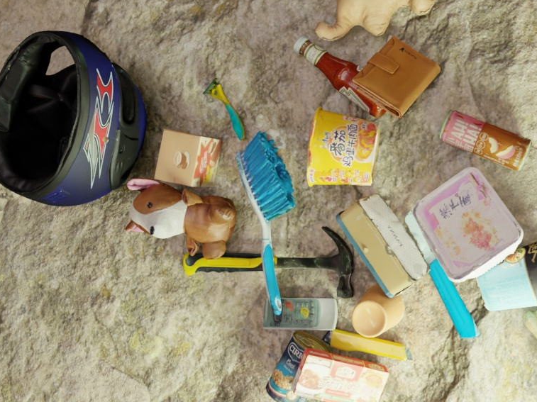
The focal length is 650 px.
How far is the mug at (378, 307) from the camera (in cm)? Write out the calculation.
Edge pixels: (399, 294), (374, 337)
True span ≈ 8.3 cm
Span in pixels = √((399 − 374)² + (337 − 294)²) = 50 px
Distance = focal length × true span ÷ span in pixels = 650 × 8.3 ÷ 50 = 107.9 cm
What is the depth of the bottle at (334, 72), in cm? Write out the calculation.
Edge pixels: (300, 37), (384, 113)
True span ≈ 20.3 cm
Span in pixels = √((384 − 300)² + (113 − 37)²) = 113 px
Distance = focal length × true span ÷ span in pixels = 650 × 20.3 ÷ 113 = 116.8 cm
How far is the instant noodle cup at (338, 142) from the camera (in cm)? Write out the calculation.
Edge pixels: (321, 107), (321, 185)
True span ≈ 13.3 cm
Span in pixels = 185 − 107 = 78 px
Distance = focal length × true span ÷ span in pixels = 650 × 13.3 ÷ 78 = 110.8 cm
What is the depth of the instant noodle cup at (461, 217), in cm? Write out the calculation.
Edge pixels: (438, 186), (494, 266)
True span ≈ 15.8 cm
Span in pixels = √((494 − 438)² + (266 − 186)²) = 98 px
Distance = focal length × true span ÷ span in pixels = 650 × 15.8 ÷ 98 = 104.8 cm
